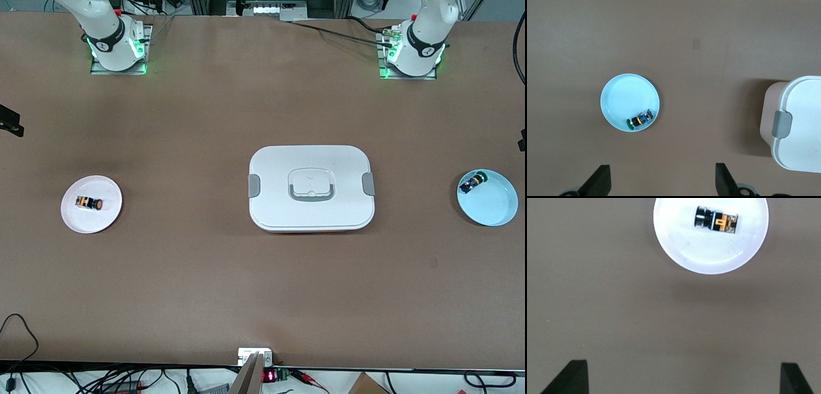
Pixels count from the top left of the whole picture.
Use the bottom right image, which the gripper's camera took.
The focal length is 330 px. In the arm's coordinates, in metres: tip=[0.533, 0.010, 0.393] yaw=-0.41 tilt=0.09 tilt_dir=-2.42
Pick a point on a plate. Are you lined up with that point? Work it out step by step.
Plate: pixel (712, 254)
Going straight down, the gripper lands at: (708, 241)
Error right in the picture ≈ 0.005 m
Error up in the picture ≈ -0.022 m
Picture right, in the arm's axes = (cos(yaw), sin(yaw)) = (cos(-0.41), sin(-0.41)) = (0.917, -0.399)
Picture up, in the arm's axes = (-sin(yaw), cos(yaw)) = (0.399, 0.917)
Move = error right × picture right + error up × picture up = 0.005 × (0.917, -0.399) + (-0.022) × (0.399, 0.917) = (-0.004, -0.022) m
Goal = tip + move = (0.533, 0.010) + (-0.004, -0.022) = (0.529, -0.012) m
Length of the move = √((-0.004)² + (-0.022)²) = 0.022 m
Lined up (within 0.02 m)? 0.022 ≥ 0.02, so no
